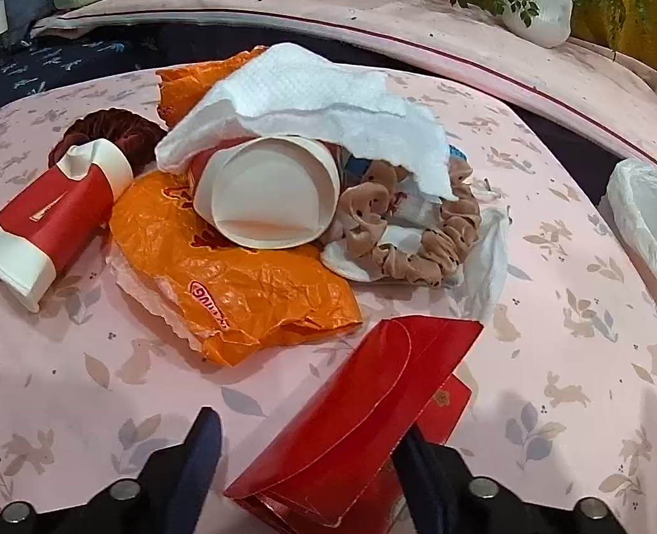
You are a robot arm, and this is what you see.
Please determine how far apart pixel 90,221 and pixel 136,366 are. Answer in millimeters.
About 74 mm.
distance from camera to pixel 325,471? Answer in millimeters.
About 91 mm.
What's the distance between pixel 577,111 and pixel 281,261? Answer in millimeters.
About 442 mm.
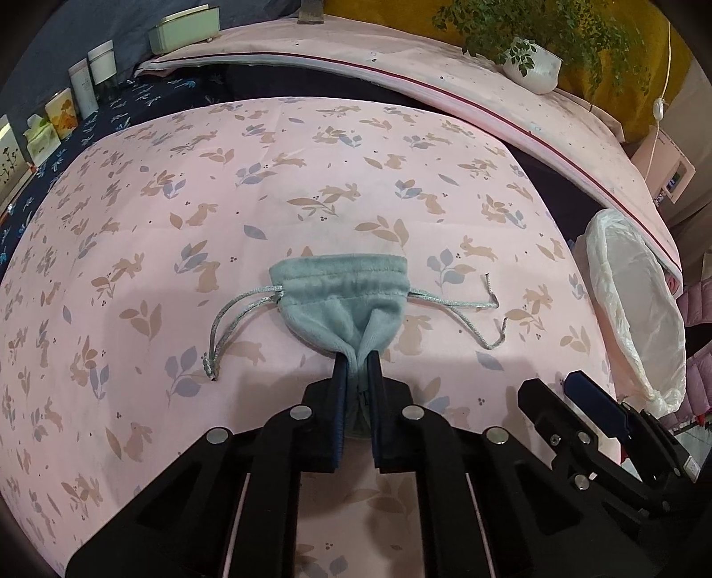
Please determine how far apart pixel 253,276 and pixel 316,119 are. Answer in millimeters.
About 194 mm.
distance from camera to pixel 301,346? Answer in millimeters.
About 133 mm.
What's the distance between pixel 301,346 and pixel 392,375? Answer in millimeters.
About 48 mm.
